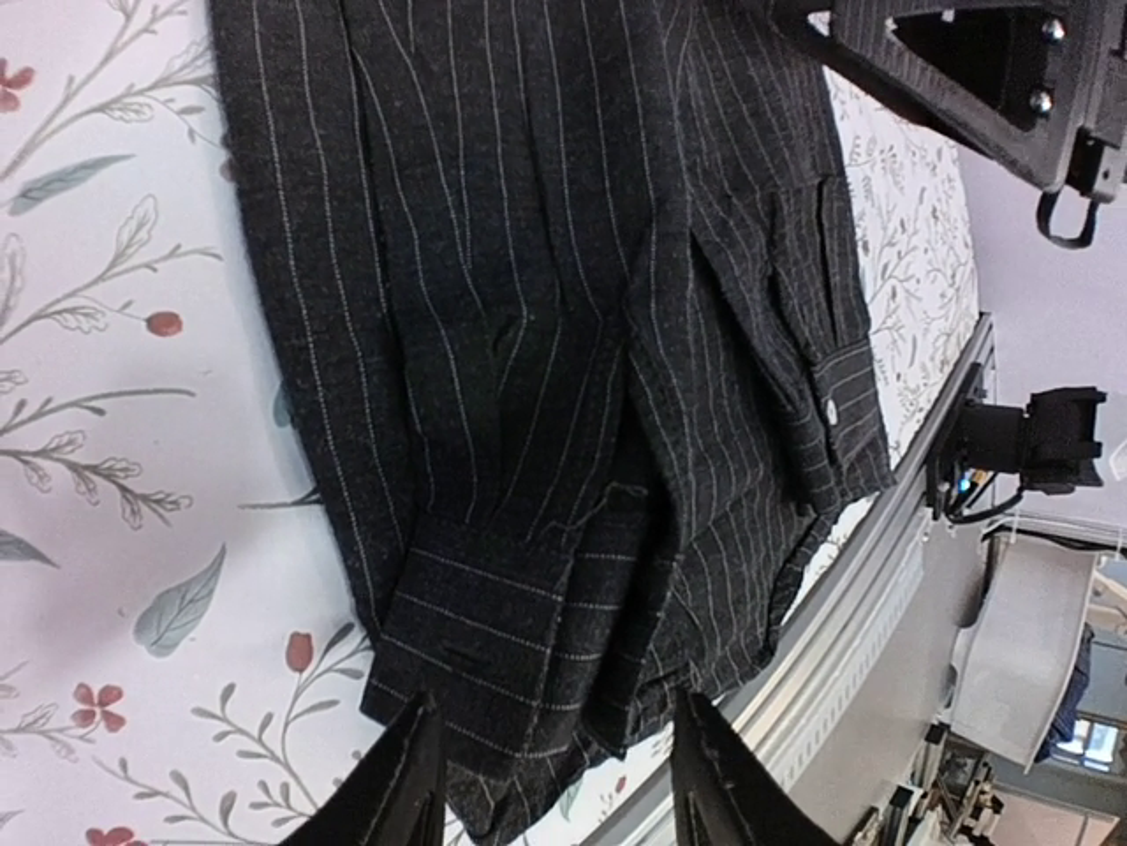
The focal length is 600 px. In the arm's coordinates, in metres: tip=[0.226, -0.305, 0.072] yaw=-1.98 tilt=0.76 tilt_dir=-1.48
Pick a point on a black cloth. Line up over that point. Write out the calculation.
Black cloth: at (550, 230)
Going straight down, the gripper lands at: (450, 642)
Error right in the image ≈ 0.043 m
Error up in the image ≈ 0.094 m
Image right, in the arm's axes = (cos(yaw), sin(yaw)) = (cos(-1.98), sin(-1.98)) = (-0.398, -0.917)
Image up, in the arm's axes = (-sin(yaw), cos(yaw)) = (0.917, -0.398)
Move = error right × image right + error up × image up = 0.043 × (-0.398, -0.917) + 0.094 × (0.917, -0.398) = (0.069, -0.077) m
New position = tip + move = (0.226, -0.305) + (0.069, -0.077) = (0.295, -0.382) m
Length of the move = √(0.069² + (-0.077)²) = 0.103 m
Lined up to begin with (within 0.02 m)? 0.103 ≥ 0.02, so no
